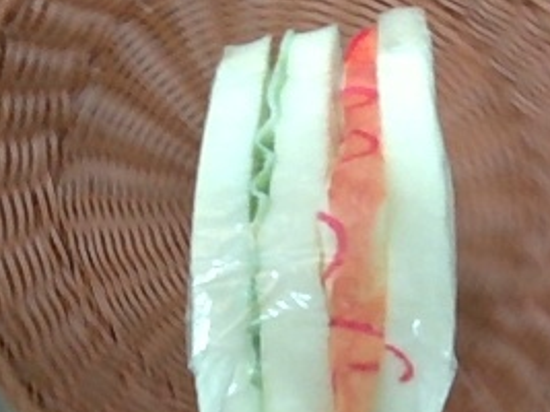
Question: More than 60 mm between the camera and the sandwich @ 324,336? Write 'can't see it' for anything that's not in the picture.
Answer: Yes

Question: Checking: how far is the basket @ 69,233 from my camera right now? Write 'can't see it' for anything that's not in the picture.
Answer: 384 mm

